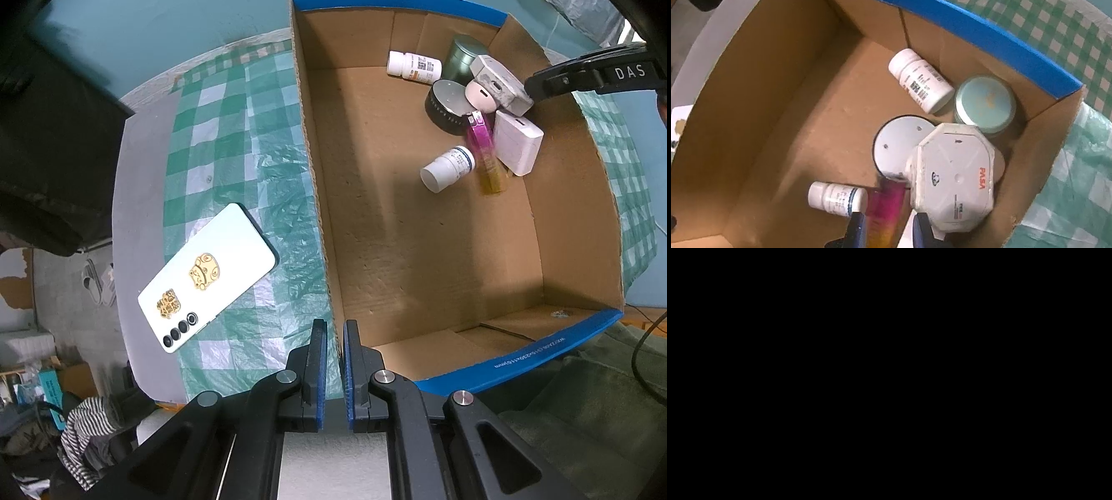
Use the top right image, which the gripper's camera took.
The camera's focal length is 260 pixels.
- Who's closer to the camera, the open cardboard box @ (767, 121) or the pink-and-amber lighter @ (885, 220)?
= pink-and-amber lighter
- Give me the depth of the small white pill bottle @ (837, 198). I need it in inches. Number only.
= 8.3
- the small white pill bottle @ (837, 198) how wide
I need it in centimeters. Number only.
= 2.7
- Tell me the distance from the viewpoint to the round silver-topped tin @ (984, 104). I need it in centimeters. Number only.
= 15.9
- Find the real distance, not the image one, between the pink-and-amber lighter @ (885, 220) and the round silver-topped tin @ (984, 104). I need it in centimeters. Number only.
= 12.2
